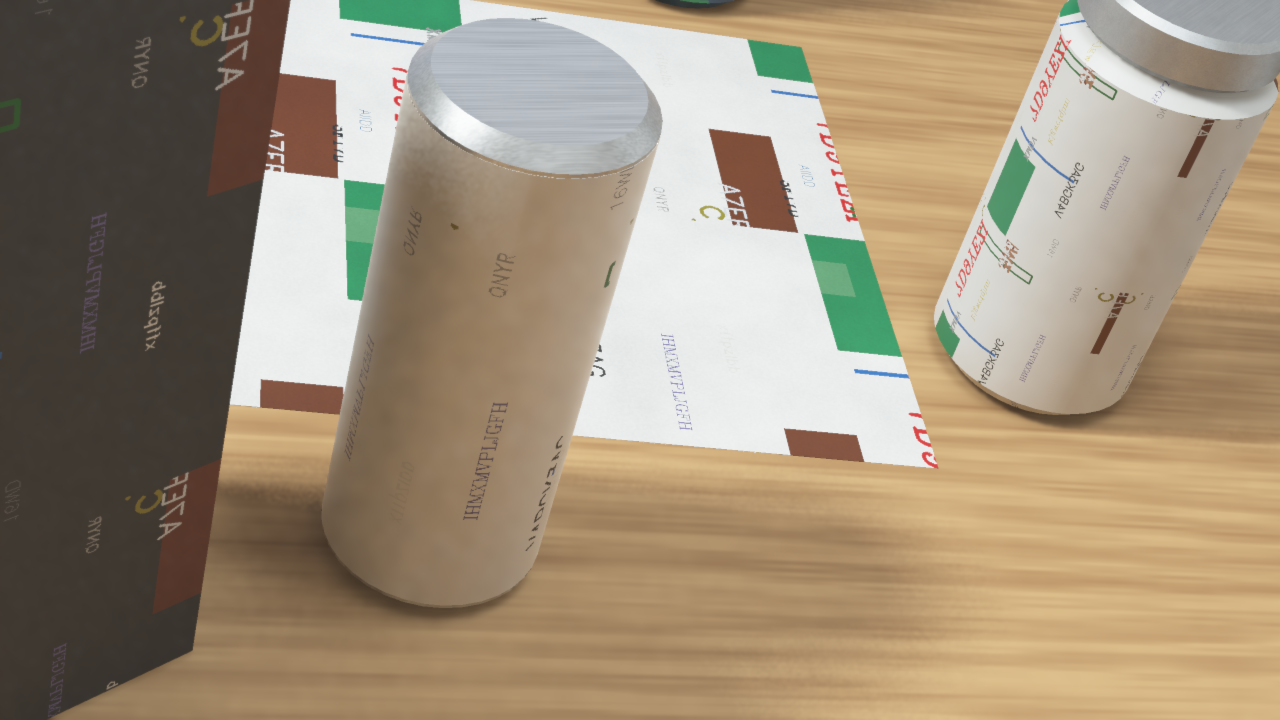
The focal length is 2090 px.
The surface at (744, 429) lies at roughly 57 cm from the camera.
The depth of the can located at (484, 305) is 43 cm.
From the lens, the surface at (203, 523) is about 44 cm away.
From where the picture was taken, the surface at (364, 66) is about 66 cm away.
Between the surface at (1141, 283) and the surface at (388, 199), the one closer to the camera is the surface at (388, 199).
The distance from the camera to the surface at (975, 194) is 68 cm.
Relative to the camera, the surface at (510, 156) sits at a depth of 41 cm.
